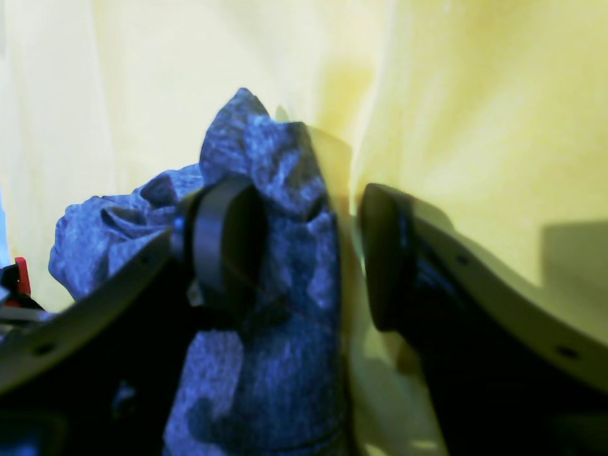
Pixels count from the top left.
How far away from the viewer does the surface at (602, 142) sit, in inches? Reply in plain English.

The surface at (602, 142) appears at a camera distance of 3.0 in.

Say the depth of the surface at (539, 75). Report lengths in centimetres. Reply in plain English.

The surface at (539, 75) is at a depth of 8.1 cm.

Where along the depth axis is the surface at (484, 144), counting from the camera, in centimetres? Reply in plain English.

The surface at (484, 144) lies at roughly 9.2 cm from the camera.

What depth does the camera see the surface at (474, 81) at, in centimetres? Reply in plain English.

The surface at (474, 81) is at a depth of 9.1 cm.

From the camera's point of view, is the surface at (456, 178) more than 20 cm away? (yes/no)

no

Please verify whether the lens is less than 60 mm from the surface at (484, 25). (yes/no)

no

